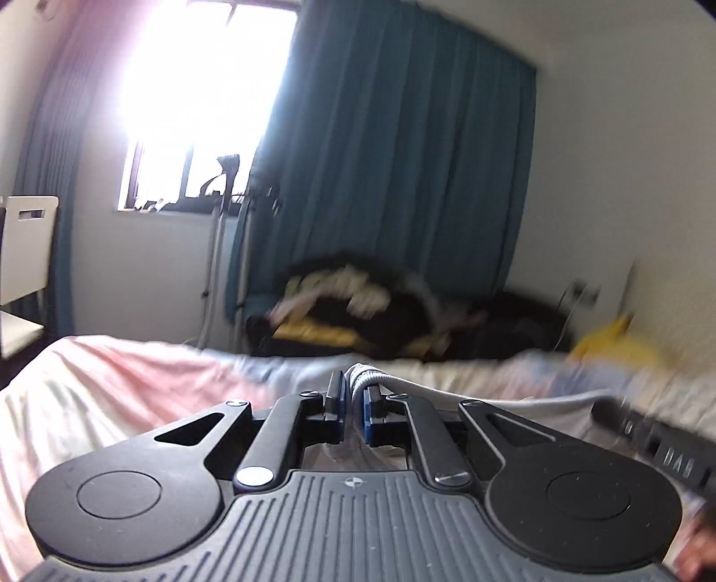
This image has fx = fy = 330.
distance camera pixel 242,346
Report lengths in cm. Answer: 137.7 centimetres or so.
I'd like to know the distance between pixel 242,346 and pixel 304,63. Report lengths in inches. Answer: ~55.8 inches
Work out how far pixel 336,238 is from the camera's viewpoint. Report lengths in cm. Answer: Around 173.0 centimetres.
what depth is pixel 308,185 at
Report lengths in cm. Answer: Estimated at 159.1 centimetres.
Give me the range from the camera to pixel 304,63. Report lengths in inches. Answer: Its depth is about 54.6 inches.
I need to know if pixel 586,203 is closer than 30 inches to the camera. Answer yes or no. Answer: No
